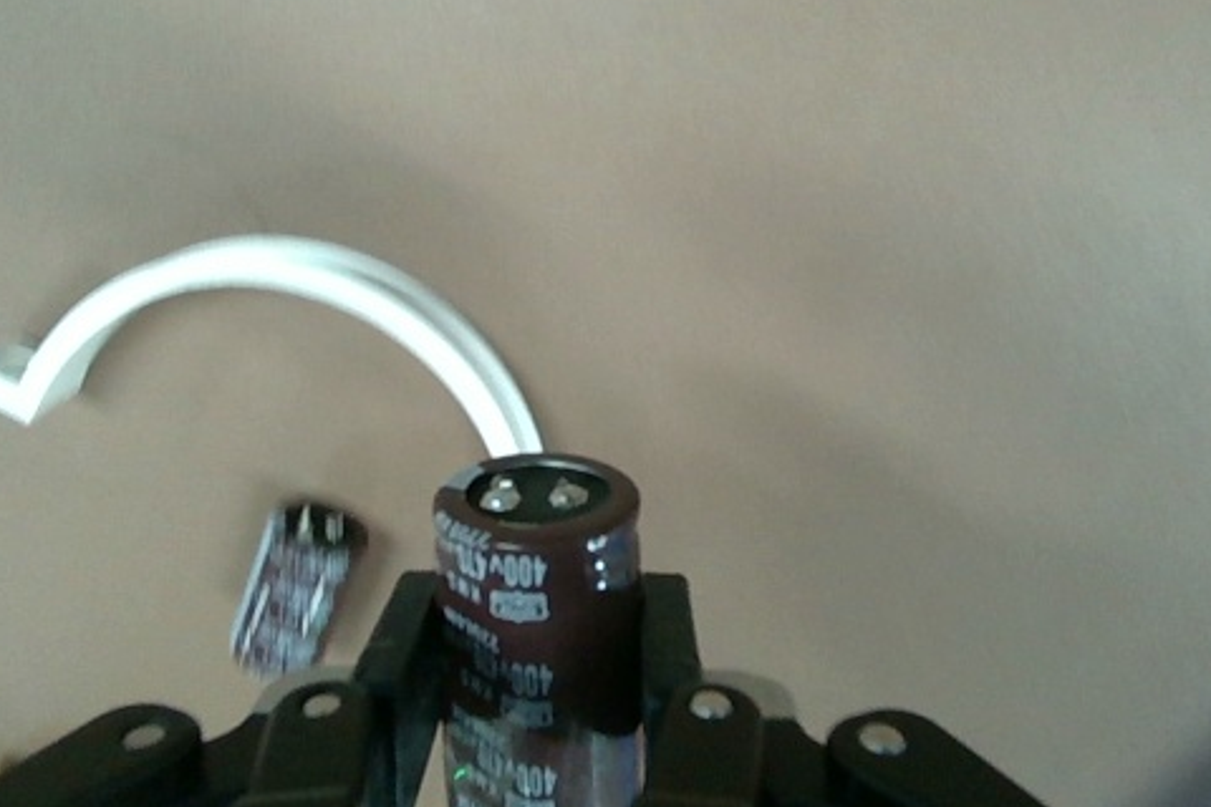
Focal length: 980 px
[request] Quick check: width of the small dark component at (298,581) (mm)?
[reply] That'd be about 27 millimetres.
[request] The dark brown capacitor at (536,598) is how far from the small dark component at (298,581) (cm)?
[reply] About 17.4 centimetres, straight-line.
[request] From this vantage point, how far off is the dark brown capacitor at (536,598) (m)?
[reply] Looks like 0.135 metres.
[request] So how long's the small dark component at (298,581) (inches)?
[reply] Approximately 2.1 inches.
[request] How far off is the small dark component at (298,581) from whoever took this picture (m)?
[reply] Approximately 0.285 metres.
